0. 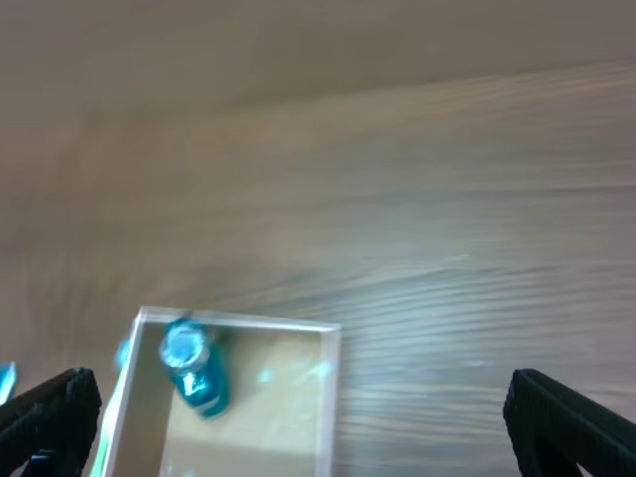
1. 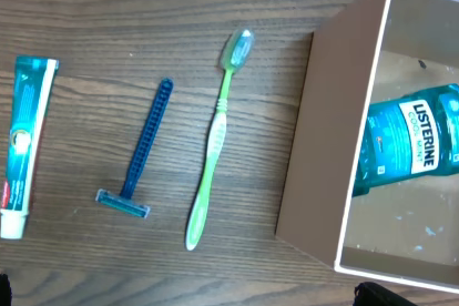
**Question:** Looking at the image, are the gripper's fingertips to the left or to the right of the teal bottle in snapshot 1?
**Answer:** left

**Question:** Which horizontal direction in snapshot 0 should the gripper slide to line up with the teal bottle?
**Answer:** left

